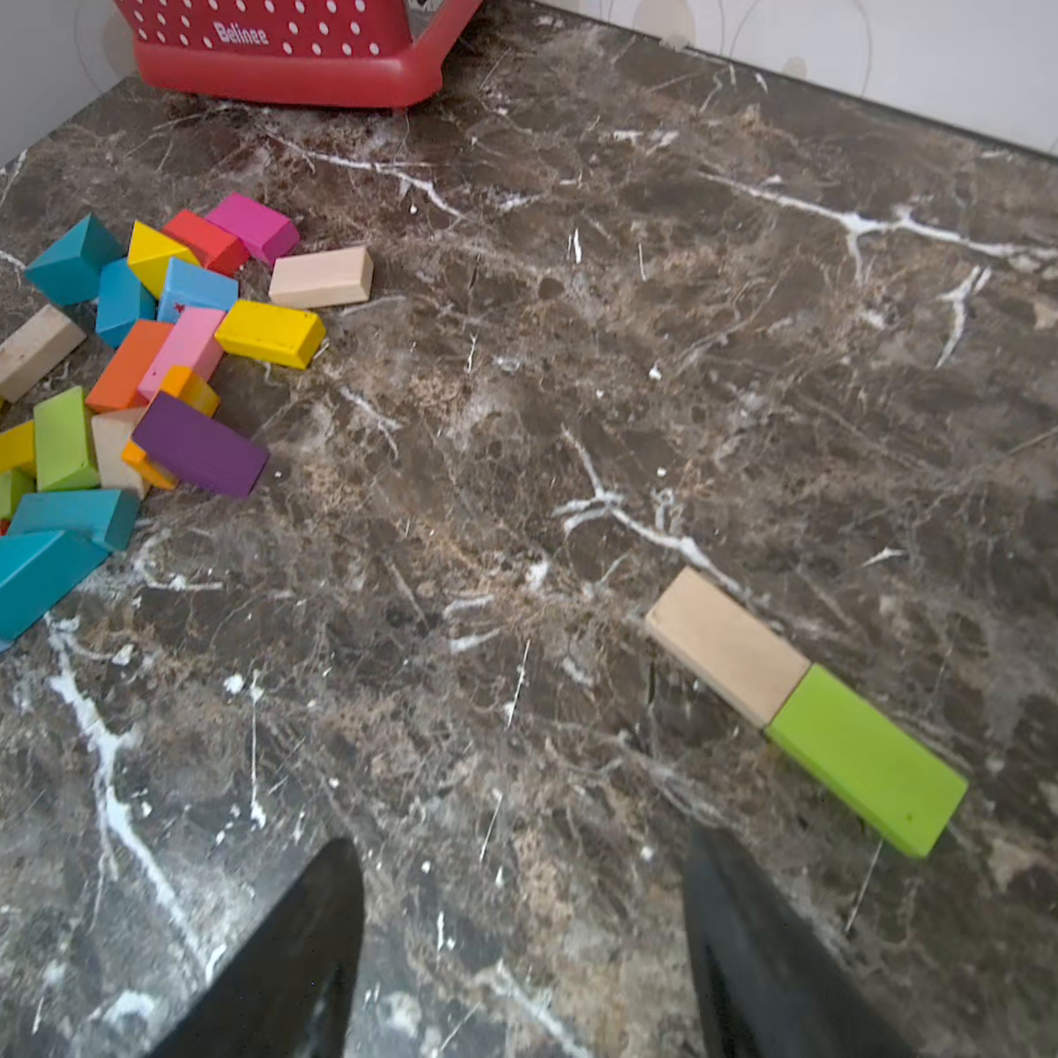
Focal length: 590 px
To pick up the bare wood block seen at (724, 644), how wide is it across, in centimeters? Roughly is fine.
3cm
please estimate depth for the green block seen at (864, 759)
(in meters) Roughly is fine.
0.21m
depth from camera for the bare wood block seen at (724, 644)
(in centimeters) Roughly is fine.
24cm
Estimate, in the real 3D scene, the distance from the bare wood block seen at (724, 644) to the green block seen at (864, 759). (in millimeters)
59mm
